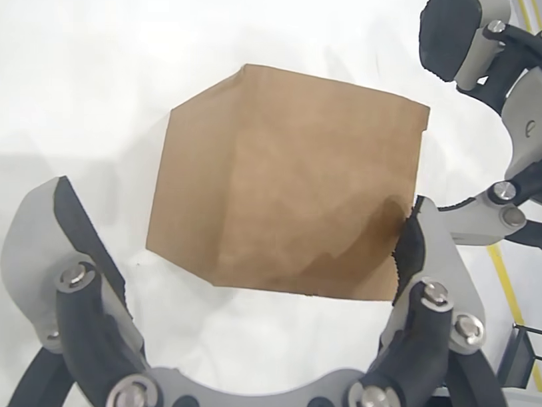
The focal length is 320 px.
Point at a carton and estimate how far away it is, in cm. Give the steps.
Pixel: (289, 182)
Edge pixels: (264, 289), (307, 75)
Apparent size = sqrt((307 - 264)^2 + (289 - 75)^2) = 218 px
Actual size: about 7.5 cm
Depth = focal length * actual size / apparent size = 320 * 7.5 / 218 = 11.0 cm
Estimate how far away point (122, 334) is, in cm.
7.5
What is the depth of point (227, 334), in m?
0.196
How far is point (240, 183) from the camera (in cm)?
10.5
